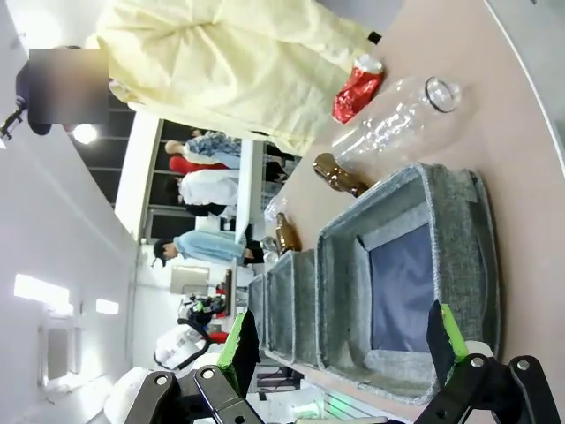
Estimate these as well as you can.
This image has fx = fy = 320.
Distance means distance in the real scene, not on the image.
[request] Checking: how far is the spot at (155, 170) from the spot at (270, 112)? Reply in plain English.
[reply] Straight-line distance, the spot at (155, 170) to the spot at (270, 112): 480.2 cm.
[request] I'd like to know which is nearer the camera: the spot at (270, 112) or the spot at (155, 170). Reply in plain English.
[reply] Looking at the spot at (270, 112) and the spot at (155, 170), what sits nearer the lens is the spot at (270, 112).
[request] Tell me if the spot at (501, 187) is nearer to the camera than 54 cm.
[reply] yes
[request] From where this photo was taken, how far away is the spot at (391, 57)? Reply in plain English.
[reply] In this image, the depth of the spot at (391, 57) is roughly 45.0 cm.
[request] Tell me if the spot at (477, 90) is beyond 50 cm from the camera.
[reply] no
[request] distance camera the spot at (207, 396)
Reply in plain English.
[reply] Along the camera's viewing axis, the spot at (207, 396) is 8.6 cm out.
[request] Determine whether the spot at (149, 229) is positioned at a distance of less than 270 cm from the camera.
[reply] no
